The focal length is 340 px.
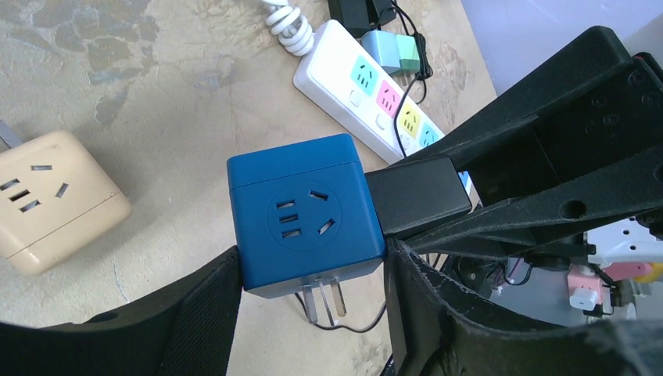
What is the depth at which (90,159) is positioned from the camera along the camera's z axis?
0.592 ft

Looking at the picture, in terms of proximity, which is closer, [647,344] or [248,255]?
[647,344]

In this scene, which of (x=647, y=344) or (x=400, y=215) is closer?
(x=647, y=344)

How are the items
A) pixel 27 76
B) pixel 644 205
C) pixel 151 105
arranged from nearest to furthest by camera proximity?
pixel 644 205, pixel 27 76, pixel 151 105

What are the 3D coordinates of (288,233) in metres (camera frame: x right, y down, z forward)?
(-0.020, 0.017, 0.136)

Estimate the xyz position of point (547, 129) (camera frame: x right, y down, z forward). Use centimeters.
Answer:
(10.7, -3.1, 16.9)

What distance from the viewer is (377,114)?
1.206 feet

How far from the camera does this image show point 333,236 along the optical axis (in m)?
0.137

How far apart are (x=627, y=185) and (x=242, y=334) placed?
27.7cm

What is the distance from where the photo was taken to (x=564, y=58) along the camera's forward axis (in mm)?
149

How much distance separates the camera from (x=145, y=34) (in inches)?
9.92

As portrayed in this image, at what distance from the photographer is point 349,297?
0.363 meters

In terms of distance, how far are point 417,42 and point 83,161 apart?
0.402 meters

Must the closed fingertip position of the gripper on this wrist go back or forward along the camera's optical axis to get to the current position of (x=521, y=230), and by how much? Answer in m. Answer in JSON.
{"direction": "forward", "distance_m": 0.026}

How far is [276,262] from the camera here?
0.130 metres

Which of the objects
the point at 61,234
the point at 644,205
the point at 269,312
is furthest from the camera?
the point at 269,312

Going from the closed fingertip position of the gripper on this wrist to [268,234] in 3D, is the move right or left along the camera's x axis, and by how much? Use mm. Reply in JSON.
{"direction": "left", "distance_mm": 19}

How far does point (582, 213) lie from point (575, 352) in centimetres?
12.3

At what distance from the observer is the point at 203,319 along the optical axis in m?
0.093

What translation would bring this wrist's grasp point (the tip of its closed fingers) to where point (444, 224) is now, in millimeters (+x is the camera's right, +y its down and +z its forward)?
(58, -9, 8)

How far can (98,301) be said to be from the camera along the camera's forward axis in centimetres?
22.2

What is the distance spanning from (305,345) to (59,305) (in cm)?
19.9

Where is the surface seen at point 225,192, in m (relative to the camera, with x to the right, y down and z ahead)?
(-0.094, 0.001, 0.284)

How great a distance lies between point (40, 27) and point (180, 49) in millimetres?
84

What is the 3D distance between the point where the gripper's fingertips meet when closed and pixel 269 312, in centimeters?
18.3

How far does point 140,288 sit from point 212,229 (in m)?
0.065

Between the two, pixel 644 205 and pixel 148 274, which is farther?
pixel 148 274
